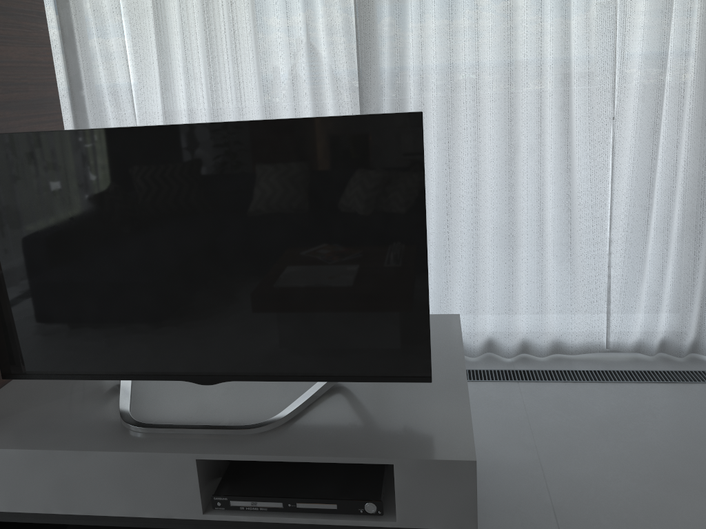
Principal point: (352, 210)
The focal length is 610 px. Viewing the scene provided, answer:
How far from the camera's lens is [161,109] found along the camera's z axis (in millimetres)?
2964

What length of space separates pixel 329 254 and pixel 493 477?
44.3 inches

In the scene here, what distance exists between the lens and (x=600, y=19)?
2.58 m

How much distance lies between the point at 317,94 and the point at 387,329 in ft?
4.87

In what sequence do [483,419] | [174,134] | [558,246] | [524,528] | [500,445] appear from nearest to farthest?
[174,134] → [524,528] → [500,445] → [483,419] → [558,246]

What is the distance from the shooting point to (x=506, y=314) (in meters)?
2.88

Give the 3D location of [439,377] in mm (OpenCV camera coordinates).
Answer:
(254, 491, 1789)

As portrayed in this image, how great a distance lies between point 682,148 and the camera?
8.77 feet

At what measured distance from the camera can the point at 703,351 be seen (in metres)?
2.83

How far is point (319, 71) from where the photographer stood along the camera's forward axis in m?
2.78

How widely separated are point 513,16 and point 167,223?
174 centimetres

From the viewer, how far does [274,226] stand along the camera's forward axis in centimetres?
155

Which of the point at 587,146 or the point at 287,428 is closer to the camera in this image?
the point at 287,428

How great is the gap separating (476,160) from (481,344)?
900 millimetres

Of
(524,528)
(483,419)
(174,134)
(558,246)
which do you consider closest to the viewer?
(174,134)

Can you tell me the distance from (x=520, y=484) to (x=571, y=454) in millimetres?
264

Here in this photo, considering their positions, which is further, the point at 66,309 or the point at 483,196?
the point at 483,196

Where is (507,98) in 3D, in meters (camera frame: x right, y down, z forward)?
(0.67, -0.49, 2.65)

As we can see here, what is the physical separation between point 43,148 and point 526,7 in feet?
6.58

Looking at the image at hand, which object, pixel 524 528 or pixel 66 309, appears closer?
pixel 66 309

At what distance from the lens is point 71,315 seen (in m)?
1.68

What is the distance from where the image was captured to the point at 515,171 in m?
2.72

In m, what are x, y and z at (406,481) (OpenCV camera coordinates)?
(0.13, 0.64, 1.43)
